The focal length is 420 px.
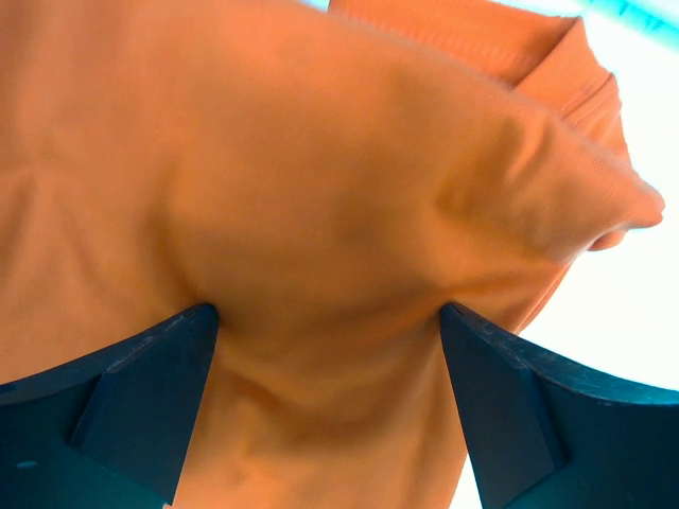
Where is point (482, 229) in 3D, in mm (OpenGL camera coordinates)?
(47, 10, -140)

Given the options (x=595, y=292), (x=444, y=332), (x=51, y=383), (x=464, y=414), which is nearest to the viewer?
(x=51, y=383)

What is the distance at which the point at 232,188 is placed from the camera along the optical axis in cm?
13.9

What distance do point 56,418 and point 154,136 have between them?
4.01 inches

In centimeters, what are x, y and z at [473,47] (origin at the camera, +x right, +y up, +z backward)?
(4.7, 7.7, -14.8)

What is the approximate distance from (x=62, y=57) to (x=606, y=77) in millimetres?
190

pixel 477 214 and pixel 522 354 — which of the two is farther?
pixel 477 214

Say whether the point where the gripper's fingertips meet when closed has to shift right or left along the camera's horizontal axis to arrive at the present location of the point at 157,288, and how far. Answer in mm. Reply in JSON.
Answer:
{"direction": "left", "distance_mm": 59}

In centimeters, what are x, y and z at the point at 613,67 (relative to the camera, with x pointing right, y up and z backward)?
(10.0, 7.1, -15.2)

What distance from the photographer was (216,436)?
14.9cm

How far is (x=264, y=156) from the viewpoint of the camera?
0.139 metres

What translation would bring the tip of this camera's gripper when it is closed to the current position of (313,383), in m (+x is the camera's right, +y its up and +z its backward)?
(-0.005, -0.028, 0.000)

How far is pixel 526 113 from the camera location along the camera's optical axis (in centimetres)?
13.4

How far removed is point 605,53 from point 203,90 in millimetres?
145

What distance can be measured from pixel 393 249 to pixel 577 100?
0.288 ft

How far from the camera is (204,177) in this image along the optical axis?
0.139 meters

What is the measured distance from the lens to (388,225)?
13.7 centimetres

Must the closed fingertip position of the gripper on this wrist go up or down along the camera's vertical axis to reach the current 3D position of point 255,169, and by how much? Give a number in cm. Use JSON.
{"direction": "up", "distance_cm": 4.7}

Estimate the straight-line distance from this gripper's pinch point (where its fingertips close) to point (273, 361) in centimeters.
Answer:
2.8

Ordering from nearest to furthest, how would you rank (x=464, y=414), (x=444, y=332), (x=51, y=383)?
1. (x=51, y=383)
2. (x=464, y=414)
3. (x=444, y=332)

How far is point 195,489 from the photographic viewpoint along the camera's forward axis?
15.0cm

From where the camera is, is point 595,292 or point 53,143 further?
point 595,292

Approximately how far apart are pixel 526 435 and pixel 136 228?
0.434ft

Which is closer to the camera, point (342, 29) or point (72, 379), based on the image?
point (72, 379)

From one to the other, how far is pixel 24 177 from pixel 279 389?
0.116 m

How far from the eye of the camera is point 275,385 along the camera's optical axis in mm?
151

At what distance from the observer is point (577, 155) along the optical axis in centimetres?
13.6
